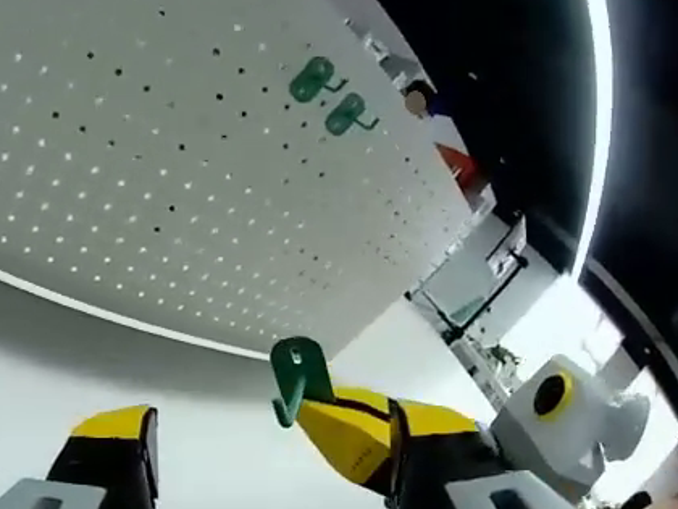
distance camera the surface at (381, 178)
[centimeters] 37.2 centimeters
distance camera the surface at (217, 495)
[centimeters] 24.7 centimeters
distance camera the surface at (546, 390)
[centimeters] 15.6 centimeters
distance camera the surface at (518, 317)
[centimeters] 477.3 centimeters
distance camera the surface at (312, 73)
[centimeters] 25.7 centimeters
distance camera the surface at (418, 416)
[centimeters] 9.8 centimeters
